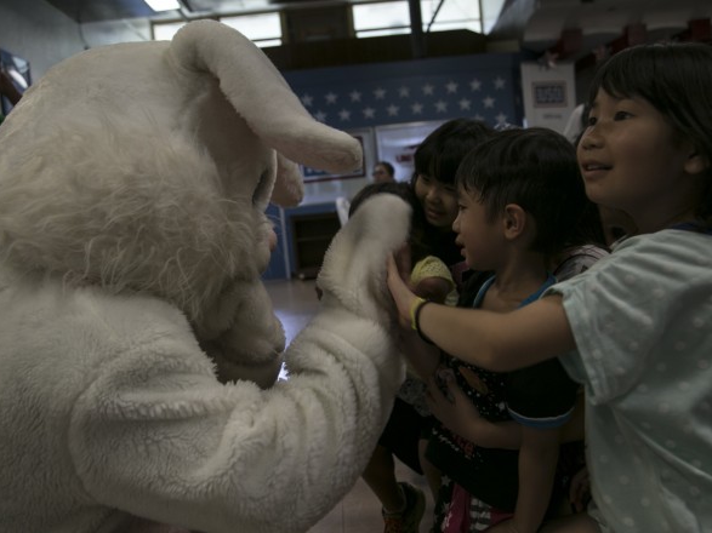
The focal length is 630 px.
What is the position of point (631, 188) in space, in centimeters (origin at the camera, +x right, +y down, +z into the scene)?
(37, -10, 83)

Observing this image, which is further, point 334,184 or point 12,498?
point 334,184

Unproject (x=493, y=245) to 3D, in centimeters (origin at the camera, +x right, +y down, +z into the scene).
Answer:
(22, -3, 100)

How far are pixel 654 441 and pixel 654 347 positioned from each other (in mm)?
128

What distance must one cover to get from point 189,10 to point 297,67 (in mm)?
1878

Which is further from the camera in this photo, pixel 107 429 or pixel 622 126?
pixel 622 126

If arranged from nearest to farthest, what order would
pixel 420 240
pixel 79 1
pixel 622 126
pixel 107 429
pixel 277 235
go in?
pixel 107 429, pixel 622 126, pixel 277 235, pixel 420 240, pixel 79 1

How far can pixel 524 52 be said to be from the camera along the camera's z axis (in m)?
7.74

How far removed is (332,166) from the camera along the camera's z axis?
0.80m

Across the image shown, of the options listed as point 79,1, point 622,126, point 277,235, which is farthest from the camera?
point 79,1

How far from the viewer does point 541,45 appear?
24.4 feet

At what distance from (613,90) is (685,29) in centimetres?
753

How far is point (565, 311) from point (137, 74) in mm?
622

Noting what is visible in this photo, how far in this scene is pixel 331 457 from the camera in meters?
0.73

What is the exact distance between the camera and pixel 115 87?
0.79 metres

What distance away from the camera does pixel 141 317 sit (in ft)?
2.36

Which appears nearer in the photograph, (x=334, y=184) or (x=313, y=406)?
(x=313, y=406)

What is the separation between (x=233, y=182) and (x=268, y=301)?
0.61 ft

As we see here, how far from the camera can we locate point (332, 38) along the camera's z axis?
948cm

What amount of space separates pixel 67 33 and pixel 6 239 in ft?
26.3

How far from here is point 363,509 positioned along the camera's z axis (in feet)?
6.67

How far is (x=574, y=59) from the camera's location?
7.83 metres

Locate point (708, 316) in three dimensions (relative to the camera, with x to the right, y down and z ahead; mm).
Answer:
(437, 62, 771)
